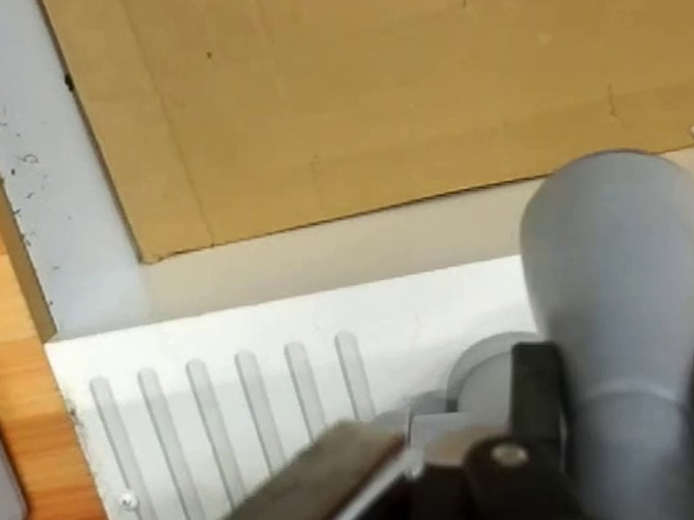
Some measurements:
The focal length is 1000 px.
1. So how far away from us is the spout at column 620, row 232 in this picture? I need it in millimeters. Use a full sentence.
Seen from the camera, the spout at column 620, row 232 lies at a depth of 167 mm.
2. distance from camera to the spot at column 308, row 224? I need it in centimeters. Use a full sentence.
The spot at column 308, row 224 sits 43.7 cm from the camera.
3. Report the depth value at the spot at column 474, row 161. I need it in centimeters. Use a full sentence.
Measured from the camera, the spot at column 474, row 161 is 41.3 cm away.
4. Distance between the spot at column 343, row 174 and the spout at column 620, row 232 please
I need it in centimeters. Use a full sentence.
A string stretched from the spot at column 343, row 174 to the spout at column 620, row 232 would measure 26.5 cm.
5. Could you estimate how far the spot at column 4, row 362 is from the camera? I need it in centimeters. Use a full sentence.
Seen from the camera, the spot at column 4, row 362 lies at a depth of 37.4 cm.
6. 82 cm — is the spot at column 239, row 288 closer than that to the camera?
Yep.
